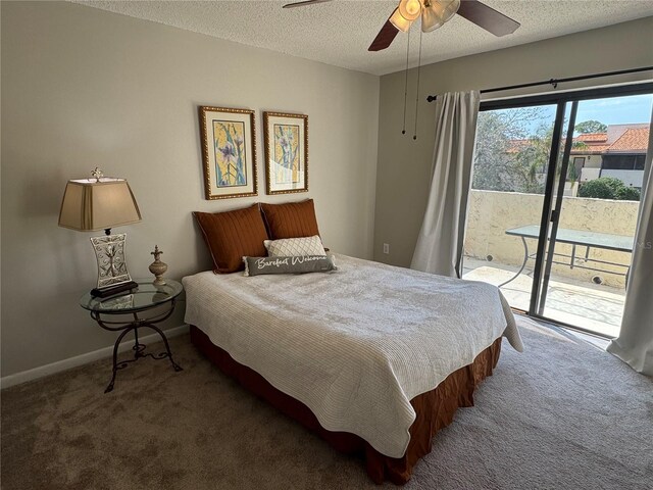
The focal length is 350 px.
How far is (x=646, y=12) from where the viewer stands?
240 cm

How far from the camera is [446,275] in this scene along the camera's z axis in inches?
148

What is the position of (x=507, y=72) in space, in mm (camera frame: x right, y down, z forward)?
(1654, -1570, 3162)

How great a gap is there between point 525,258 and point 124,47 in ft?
12.6

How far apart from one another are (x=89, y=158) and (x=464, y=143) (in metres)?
3.22

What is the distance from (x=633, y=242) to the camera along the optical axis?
2.79 m

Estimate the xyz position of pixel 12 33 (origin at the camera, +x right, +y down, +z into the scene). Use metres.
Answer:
(-1.85, -1.25, 2.04)

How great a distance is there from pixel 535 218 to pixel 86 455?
3.79 metres

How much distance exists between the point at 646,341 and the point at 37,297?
433 cm

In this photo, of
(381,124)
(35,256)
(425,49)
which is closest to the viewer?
(35,256)

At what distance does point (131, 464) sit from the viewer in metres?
1.72

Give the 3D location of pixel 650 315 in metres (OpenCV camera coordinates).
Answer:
(2.39, 0.52, 2.56)

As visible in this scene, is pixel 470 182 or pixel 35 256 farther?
pixel 470 182

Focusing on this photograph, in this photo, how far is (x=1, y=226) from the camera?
7.07 ft

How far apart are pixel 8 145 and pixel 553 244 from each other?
4.23m

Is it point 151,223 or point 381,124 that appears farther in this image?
point 381,124

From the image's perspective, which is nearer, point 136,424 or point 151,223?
point 136,424

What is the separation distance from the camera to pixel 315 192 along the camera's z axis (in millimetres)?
3861

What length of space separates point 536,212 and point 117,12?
376 cm

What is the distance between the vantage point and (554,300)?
10.9ft

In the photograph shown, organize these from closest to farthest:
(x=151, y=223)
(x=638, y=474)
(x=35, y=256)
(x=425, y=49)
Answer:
(x=638, y=474) < (x=35, y=256) < (x=151, y=223) < (x=425, y=49)

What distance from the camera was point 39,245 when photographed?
2297 mm

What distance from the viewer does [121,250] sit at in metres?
2.48
